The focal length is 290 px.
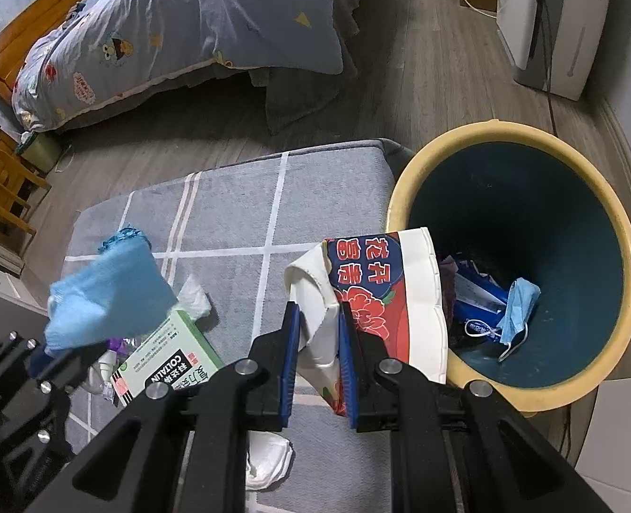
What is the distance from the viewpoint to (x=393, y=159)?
1.009 ft

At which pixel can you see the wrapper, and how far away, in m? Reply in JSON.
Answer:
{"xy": [384, 292], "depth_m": 0.131}

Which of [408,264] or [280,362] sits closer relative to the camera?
[280,362]

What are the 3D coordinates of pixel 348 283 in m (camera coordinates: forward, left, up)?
(0.132, -0.015, -0.013)

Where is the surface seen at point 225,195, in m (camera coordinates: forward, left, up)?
(0.313, 0.102, 0.068)

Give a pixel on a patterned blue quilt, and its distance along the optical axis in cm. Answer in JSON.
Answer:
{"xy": [209, 13], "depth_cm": 39.4}

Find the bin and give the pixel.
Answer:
(624,236)

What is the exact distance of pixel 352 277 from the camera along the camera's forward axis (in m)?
0.134

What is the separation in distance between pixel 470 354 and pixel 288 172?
1.134 ft

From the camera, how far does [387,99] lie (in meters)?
0.629

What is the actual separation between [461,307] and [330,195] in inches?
9.62

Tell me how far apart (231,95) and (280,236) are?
0.743 m

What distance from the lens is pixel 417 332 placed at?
0.396 ft

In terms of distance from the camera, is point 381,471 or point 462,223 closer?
point 381,471

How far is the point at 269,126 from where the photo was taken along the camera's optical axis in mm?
674

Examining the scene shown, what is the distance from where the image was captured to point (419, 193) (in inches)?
9.06

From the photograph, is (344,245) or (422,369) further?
(344,245)

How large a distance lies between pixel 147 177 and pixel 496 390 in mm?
913

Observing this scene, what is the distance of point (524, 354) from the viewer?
0.990ft

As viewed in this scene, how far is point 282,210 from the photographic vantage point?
0.285 metres
